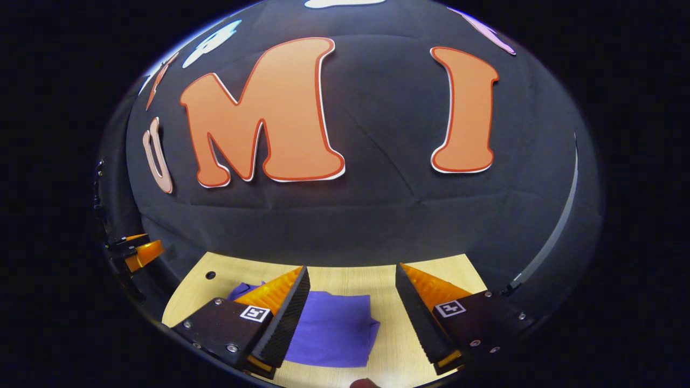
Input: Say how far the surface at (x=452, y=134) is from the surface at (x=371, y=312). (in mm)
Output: About 500 millimetres.
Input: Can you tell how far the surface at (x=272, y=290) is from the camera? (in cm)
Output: It's about 9.6 centimetres away.
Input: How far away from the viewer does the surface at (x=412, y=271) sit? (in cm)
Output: The surface at (x=412, y=271) sits about 12.0 centimetres away.
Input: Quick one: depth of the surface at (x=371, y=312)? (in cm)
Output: The camera is 36.4 centimetres from the surface at (x=371, y=312).
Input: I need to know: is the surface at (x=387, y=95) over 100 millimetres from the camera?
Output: yes
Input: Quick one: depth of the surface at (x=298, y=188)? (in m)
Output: 0.318 metres or so.
